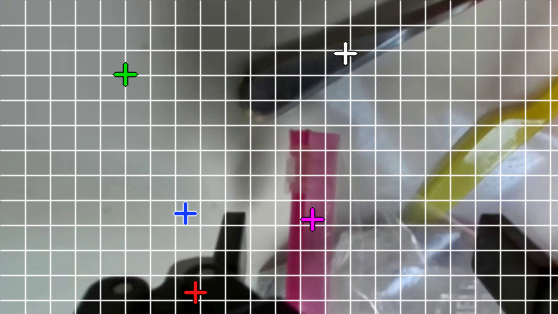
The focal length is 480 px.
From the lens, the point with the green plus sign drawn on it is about 132 millimeters away.
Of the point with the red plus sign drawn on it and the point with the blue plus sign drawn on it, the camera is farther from the point with the blue plus sign drawn on it.
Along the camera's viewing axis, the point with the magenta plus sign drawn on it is 145 millimeters out.
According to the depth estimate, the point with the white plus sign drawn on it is 155 millimeters from the camera.
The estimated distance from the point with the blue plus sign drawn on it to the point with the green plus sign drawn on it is 50 millimeters.
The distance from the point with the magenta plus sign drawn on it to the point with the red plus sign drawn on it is 48 millimeters.
